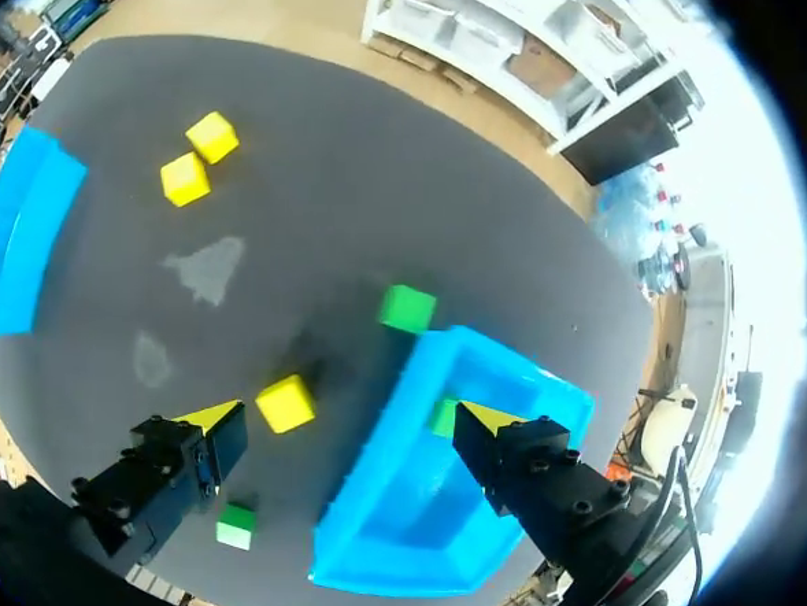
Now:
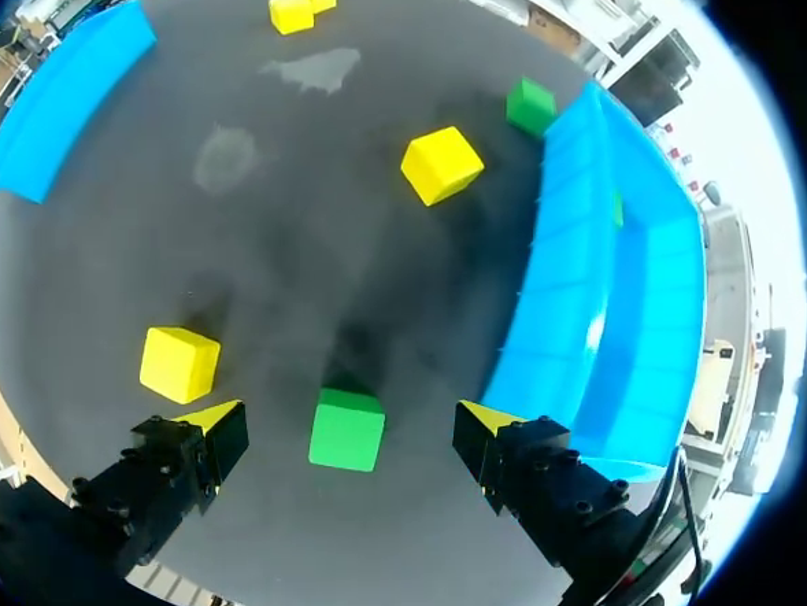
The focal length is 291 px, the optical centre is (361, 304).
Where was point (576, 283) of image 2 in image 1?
[349, 510]
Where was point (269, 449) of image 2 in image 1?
[202, 524]
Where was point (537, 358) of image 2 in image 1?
[329, 529]
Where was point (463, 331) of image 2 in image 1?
[304, 490]
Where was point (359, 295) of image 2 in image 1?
[239, 466]
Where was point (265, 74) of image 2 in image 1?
[167, 270]
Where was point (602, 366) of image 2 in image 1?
[429, 512]
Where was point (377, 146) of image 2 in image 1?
[247, 369]
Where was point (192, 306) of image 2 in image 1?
hidden
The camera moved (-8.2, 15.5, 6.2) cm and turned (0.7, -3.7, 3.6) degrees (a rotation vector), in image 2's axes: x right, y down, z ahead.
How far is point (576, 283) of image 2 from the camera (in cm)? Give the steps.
Same point in image 1: (349, 510)
Lens distortion: too large to triangulate
Estimated depth ≈ 10.1 cm
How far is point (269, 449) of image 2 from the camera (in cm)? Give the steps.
Same point in image 1: (202, 524)
Lens distortion: too large to triangulate
Estimated depth ≈ 14.2 cm
